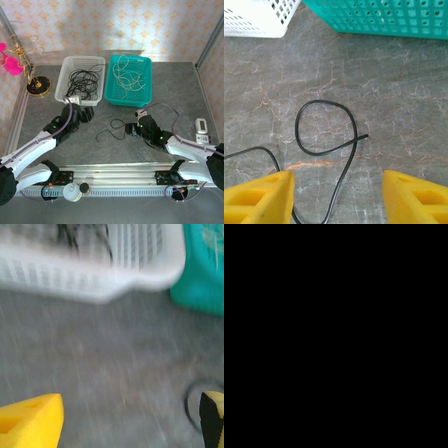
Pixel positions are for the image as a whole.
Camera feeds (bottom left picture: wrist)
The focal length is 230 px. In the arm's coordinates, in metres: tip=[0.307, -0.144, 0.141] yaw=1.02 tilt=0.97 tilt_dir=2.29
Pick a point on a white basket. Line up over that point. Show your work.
White basket: at (135, 280)
Where the gripper would land: (73, 419)
Error right in the image ≈ 0.016 m
Error up in the image ≈ 0.087 m
Image right, in the arm's axes = (cos(yaw), sin(yaw)) = (cos(1.02), sin(1.02)) = (0.523, 0.852)
Image up, in the arm's axes = (-sin(yaw), cos(yaw)) = (-0.852, 0.523)
Move = error right × image right + error up × image up = 0.016 × (0.523, 0.852) + 0.087 × (-0.852, 0.523) = (-0.066, 0.059) m
Target = tip + move = (0.307, -0.144) + (-0.066, 0.059) = (0.241, -0.085) m
Length of the move = √((-0.066)² + 0.059²) = 0.089 m
Already lined up (within 0.02 m)? 0.089 ≥ 0.02, so no
